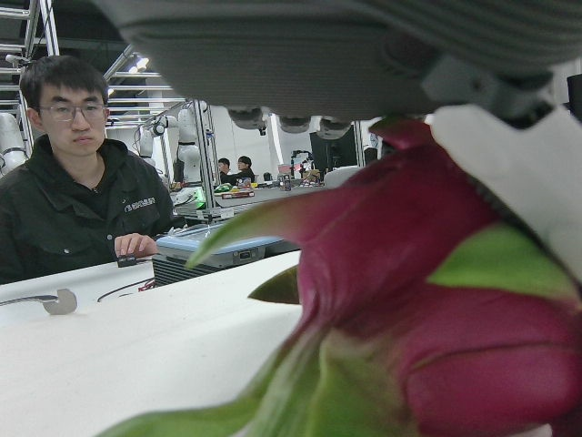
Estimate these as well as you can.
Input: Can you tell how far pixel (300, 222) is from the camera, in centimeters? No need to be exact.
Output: 11 cm.
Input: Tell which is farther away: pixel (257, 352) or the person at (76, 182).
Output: The person at (76, 182).
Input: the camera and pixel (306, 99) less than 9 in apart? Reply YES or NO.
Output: YES.
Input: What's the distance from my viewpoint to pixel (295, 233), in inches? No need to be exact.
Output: 4 in.
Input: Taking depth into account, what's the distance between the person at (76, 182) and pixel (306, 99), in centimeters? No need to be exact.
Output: 117 cm.
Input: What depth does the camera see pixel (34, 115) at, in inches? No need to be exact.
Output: 40 in.
